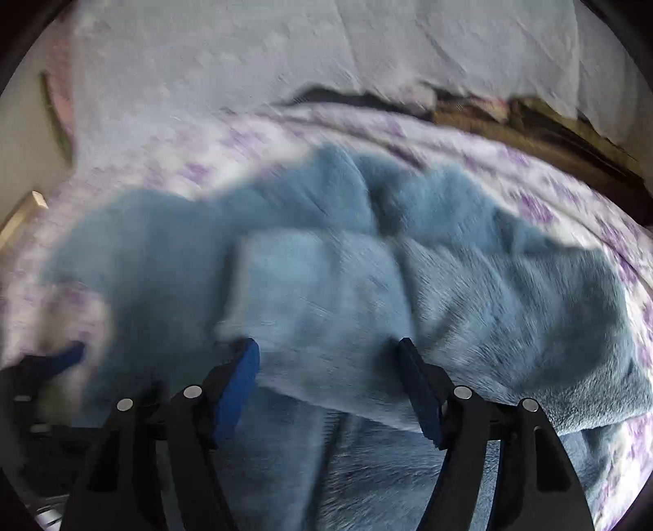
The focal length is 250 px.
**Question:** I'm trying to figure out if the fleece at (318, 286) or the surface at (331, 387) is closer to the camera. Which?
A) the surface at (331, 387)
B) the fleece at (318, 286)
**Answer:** A

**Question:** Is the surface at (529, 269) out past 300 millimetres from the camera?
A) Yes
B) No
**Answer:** B

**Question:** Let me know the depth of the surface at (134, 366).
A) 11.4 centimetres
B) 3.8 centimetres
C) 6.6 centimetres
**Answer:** A

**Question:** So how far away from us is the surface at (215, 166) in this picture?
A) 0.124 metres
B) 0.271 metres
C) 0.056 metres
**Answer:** B

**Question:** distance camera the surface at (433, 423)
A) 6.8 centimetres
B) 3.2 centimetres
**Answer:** A

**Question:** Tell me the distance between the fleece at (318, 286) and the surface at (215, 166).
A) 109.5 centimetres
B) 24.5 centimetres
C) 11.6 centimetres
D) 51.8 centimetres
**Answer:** B

